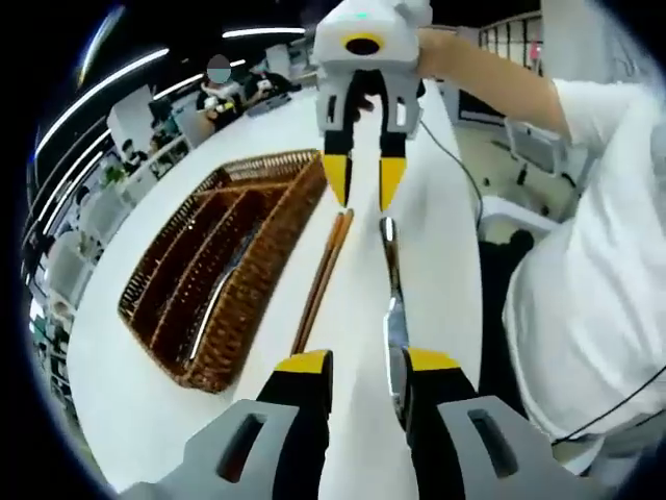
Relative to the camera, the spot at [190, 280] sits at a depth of 19.6 centimeters.
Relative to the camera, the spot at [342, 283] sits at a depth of 21.2 centimeters.
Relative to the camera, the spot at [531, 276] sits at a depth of 22.3 centimeters.
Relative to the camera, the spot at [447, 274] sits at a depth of 20.3 centimeters.
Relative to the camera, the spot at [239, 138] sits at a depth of 63.9 centimeters.
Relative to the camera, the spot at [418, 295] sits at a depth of 19.3 centimeters.
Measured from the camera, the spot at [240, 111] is 105.8 centimeters away.
